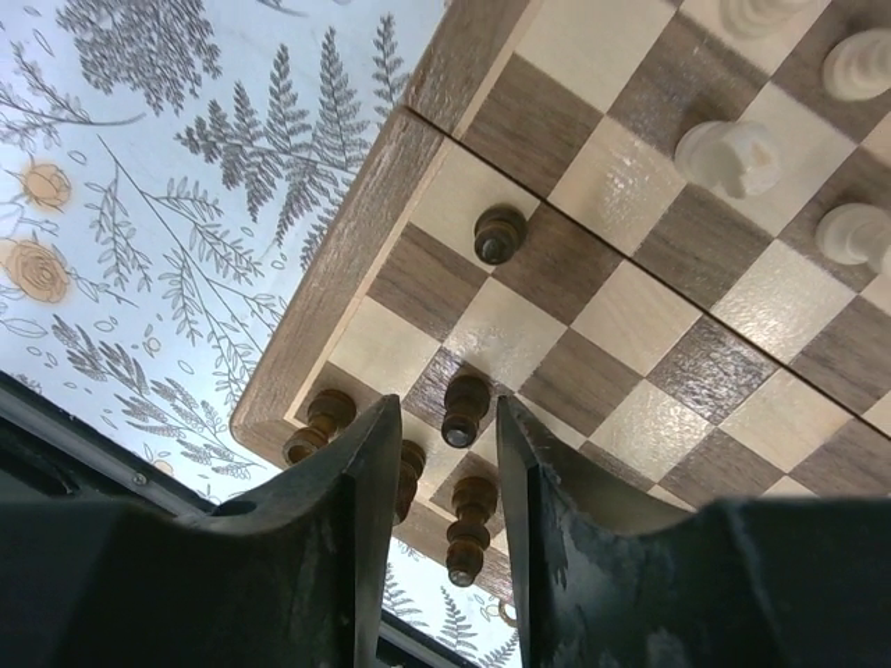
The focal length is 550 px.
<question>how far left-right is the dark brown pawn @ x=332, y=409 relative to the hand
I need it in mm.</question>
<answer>Left 40 mm</answer>
